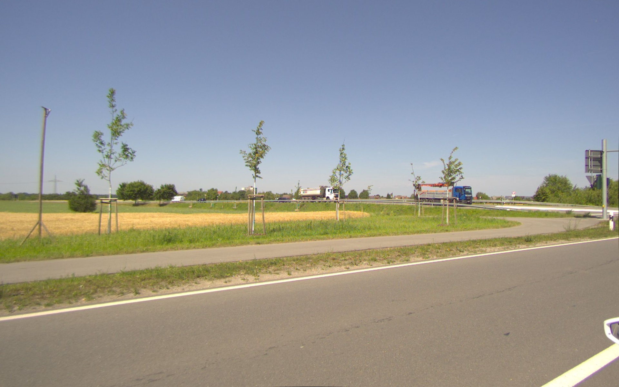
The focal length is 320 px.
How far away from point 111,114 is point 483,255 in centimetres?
1657

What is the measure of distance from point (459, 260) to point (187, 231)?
9.63 metres

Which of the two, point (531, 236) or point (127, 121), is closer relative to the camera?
point (531, 236)

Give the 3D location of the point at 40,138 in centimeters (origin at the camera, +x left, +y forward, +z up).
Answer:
(908, 1063, 184)

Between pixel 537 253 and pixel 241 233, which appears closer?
pixel 537 253

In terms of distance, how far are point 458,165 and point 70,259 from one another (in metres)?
19.6

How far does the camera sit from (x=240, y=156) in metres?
14.2

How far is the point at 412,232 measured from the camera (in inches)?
581

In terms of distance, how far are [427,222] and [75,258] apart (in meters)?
18.3

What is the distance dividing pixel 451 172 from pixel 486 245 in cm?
1177

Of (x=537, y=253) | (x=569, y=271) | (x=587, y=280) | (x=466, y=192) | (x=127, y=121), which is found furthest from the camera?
(x=466, y=192)

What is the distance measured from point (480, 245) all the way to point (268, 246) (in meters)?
6.55

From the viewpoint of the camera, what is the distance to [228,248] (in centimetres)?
985

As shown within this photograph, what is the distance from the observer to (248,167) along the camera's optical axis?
14.1 meters

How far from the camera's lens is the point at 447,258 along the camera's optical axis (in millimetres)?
7553

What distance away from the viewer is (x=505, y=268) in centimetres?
651

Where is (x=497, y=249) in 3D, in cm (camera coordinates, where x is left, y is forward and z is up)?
(-518, 888, -144)

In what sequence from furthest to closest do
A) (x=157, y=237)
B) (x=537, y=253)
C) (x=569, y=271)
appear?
(x=157, y=237)
(x=537, y=253)
(x=569, y=271)

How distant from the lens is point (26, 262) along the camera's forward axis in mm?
7902

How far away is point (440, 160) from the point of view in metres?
20.6

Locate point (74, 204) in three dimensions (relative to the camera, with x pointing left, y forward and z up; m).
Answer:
(46.02, 61.67, -1.63)

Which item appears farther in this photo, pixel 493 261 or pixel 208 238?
pixel 208 238

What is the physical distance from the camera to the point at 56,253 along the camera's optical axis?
350 inches
